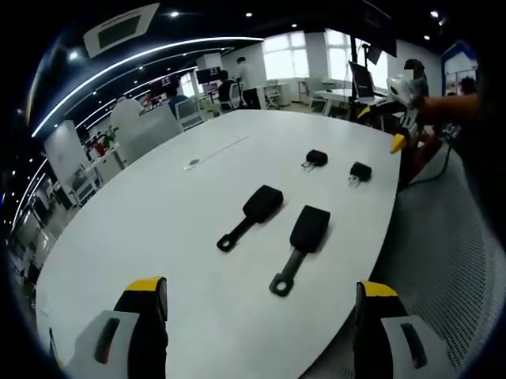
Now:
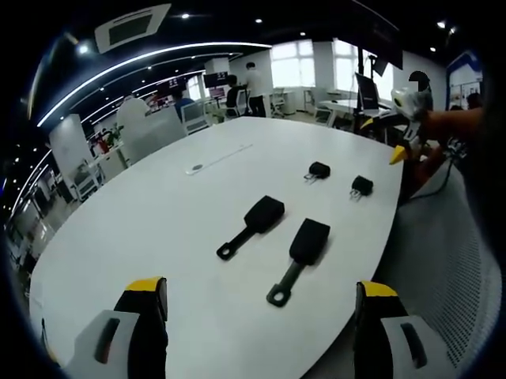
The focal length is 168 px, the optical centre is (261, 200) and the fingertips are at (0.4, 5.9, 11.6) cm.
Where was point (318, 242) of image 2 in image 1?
[318, 229]
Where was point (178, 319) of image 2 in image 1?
[178, 318]
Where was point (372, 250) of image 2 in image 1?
[373, 236]
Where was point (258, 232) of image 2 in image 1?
[258, 222]
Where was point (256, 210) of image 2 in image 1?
[255, 200]
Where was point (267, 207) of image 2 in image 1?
[266, 196]
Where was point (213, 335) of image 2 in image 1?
[215, 330]
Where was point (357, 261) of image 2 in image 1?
[359, 248]
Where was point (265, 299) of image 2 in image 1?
[267, 289]
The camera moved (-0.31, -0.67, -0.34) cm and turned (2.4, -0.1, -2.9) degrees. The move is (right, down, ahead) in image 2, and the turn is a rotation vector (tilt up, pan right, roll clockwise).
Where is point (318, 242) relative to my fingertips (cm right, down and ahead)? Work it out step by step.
In image 1: (318, 229)
Lens distortion: small
Without the rotation = (318, 229) rotated by (-2.4, 0.1, 2.9) degrees = (317, 239)
Disparity in y = 239 - 242 = -3 px, too small to triangulate
Depth by eye ≈ 25.0 cm
Right of the camera ≈ 8.9 cm
Down from the camera ≈ 6.6 cm
Offset = (right, down, depth) - fingertips = (8.9, 6.6, 25.0) - (0.4, 5.9, 11.6) = (8.5, 0.7, 13.4) cm
Between the fingers? no
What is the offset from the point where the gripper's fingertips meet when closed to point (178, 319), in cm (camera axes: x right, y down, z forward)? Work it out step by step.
In image 1: (178, 318)
Lens distortion: too large to triangulate
Depth by eye ≈ 19.1 cm
Right of the camera ≈ -13.1 cm
Down from the camera ≈ 18.7 cm
Offset = (right, down, depth) - fingertips = (-13.1, 18.7, 19.1) - (0.4, 5.9, 11.6) = (-13.5, 12.8, 7.5) cm
Between the fingers? no
